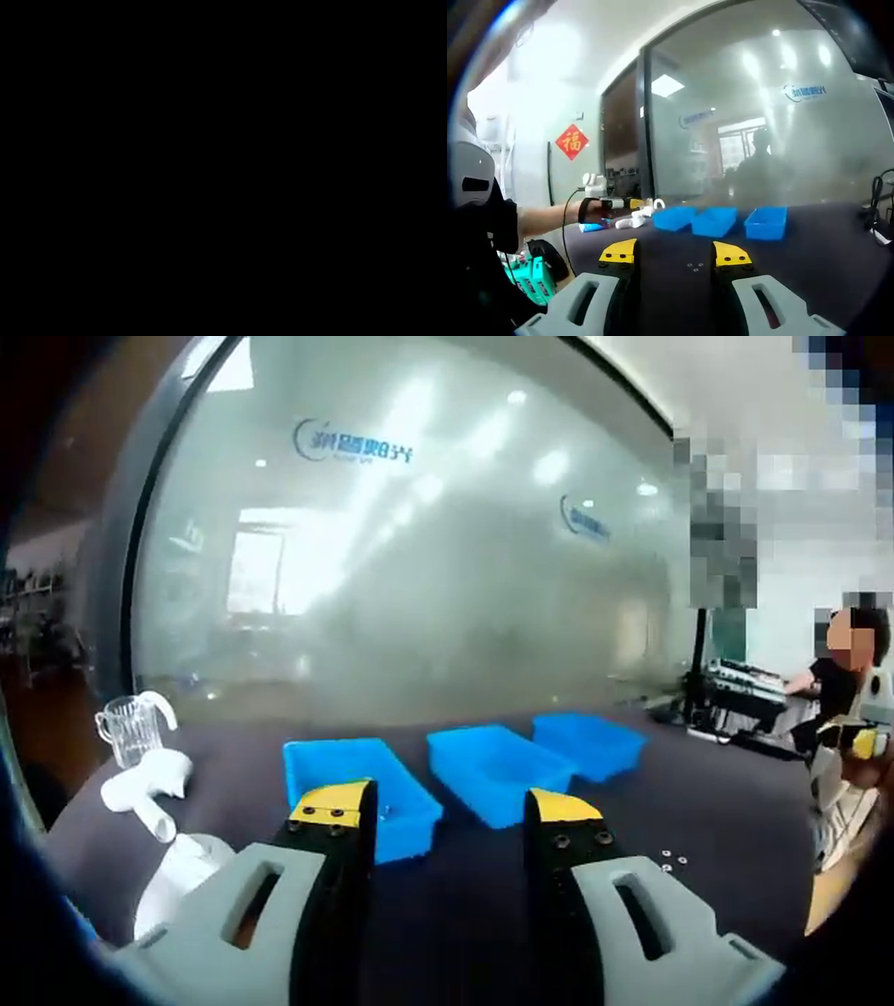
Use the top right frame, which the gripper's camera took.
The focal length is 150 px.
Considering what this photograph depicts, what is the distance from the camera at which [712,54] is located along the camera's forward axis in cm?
69.1

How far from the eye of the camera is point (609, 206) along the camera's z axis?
1.205 feet

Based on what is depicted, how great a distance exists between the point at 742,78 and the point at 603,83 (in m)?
1.896

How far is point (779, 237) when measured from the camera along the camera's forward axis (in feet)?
0.964

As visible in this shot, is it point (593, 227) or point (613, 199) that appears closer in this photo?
point (613, 199)

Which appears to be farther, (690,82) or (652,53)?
(652,53)

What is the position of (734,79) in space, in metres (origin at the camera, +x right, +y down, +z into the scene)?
(0.299, -0.501, 0.642)

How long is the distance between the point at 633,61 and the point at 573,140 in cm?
115.4

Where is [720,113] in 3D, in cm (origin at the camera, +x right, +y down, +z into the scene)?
(22.1, -31.6, 71.9)

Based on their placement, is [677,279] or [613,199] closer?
[677,279]

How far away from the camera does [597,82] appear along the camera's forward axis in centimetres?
161.4

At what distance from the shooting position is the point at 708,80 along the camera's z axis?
2.429 feet

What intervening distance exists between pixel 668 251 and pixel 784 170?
578mm

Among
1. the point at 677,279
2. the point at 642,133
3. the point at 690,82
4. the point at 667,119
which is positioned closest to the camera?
the point at 677,279

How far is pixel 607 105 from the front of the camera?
1674mm

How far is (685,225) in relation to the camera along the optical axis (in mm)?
554

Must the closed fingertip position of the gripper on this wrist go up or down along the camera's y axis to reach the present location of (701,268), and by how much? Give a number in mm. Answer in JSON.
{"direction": "down", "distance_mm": 145}

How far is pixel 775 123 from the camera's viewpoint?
0.548 meters

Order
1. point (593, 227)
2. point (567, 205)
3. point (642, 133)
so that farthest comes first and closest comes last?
1. point (642, 133)
2. point (593, 227)
3. point (567, 205)

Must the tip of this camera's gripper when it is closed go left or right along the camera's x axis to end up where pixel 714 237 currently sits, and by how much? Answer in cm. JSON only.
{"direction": "right", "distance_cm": 9.6}

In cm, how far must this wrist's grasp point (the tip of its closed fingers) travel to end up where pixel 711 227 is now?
32.3

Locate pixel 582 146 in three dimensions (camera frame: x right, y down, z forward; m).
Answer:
(-1.169, -0.317, 1.500)

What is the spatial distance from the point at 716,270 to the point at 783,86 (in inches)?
31.17

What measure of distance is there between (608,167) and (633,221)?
1348 mm

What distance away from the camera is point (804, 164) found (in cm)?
47.5

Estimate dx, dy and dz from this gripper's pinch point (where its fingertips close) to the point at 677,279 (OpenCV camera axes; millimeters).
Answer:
(-13, 151, 105)

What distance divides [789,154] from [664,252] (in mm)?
630
